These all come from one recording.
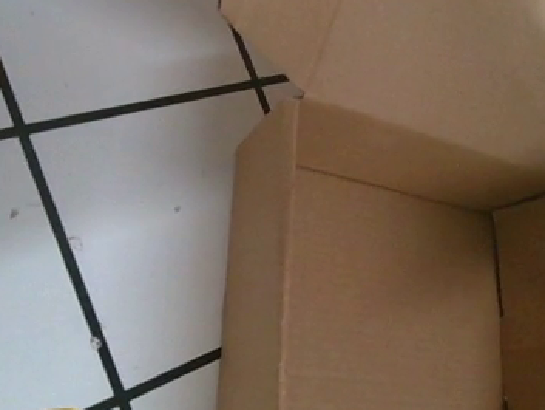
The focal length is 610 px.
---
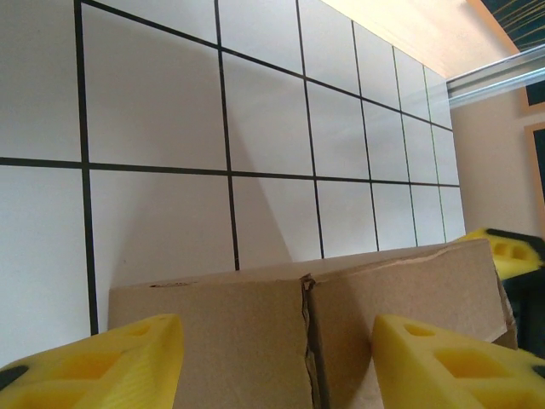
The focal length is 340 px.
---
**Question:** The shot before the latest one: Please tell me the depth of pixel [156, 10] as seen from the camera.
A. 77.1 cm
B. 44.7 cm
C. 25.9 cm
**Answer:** C

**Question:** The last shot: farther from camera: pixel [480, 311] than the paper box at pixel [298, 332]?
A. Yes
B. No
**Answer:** A

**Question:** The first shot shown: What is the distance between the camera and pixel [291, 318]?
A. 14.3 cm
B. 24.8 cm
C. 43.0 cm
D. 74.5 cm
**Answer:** B

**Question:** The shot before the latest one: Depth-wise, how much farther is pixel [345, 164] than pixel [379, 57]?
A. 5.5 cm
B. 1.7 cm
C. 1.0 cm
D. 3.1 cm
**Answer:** A

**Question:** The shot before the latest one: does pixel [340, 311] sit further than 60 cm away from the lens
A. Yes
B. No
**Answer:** B

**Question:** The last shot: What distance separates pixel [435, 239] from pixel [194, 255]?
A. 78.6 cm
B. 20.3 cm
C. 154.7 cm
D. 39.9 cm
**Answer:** D

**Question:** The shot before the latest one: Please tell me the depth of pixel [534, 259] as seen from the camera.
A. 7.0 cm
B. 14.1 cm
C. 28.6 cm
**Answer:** C

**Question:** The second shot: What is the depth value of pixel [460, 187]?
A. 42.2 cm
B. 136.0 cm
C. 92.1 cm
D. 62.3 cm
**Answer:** D

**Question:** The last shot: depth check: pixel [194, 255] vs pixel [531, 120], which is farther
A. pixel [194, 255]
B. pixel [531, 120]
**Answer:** B

